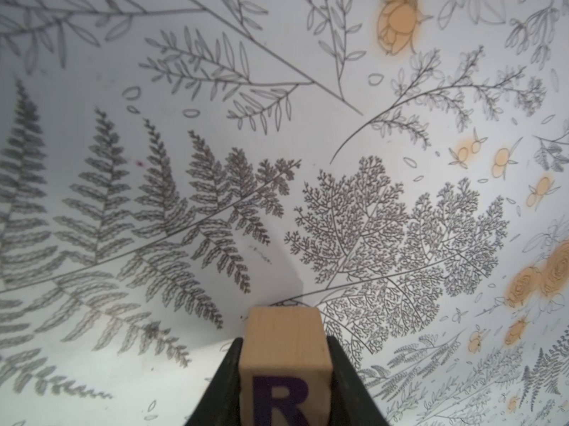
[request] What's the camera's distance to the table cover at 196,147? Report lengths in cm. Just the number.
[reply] 8
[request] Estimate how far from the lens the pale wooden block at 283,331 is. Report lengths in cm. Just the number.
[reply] 9
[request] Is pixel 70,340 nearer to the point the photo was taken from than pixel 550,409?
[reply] Yes
